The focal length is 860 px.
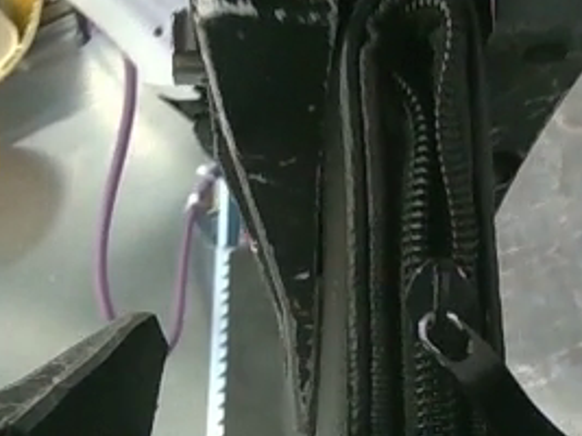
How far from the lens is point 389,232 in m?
0.14

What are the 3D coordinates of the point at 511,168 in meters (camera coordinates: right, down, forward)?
(0.045, -0.010, 0.169)

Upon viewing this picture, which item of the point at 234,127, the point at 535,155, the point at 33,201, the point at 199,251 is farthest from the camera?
the point at 33,201

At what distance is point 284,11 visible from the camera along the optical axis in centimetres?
12.8

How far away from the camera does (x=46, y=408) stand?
0.11 meters

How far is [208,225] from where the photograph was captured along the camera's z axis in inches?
26.02

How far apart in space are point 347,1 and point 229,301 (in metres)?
0.49

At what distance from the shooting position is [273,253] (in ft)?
0.56

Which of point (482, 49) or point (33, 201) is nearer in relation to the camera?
point (482, 49)

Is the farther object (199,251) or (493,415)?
(199,251)

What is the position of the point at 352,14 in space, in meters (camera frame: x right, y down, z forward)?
(0.010, -0.032, 0.132)

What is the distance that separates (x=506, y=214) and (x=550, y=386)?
119mm

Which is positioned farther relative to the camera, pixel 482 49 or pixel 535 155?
pixel 535 155

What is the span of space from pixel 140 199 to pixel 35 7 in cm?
27.4

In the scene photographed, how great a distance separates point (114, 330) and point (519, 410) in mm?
65

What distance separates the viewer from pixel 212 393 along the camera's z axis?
0.58 meters

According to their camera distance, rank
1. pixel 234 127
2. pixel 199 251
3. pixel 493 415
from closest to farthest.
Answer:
pixel 493 415, pixel 234 127, pixel 199 251

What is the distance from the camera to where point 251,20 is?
0.13m

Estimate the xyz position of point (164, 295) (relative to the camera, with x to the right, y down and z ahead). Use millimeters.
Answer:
(-92, 58, 652)

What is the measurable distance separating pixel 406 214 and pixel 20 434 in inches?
2.61

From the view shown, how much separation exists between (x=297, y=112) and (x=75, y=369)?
0.06 m

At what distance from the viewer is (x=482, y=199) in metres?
0.14

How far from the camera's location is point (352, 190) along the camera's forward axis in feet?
0.45
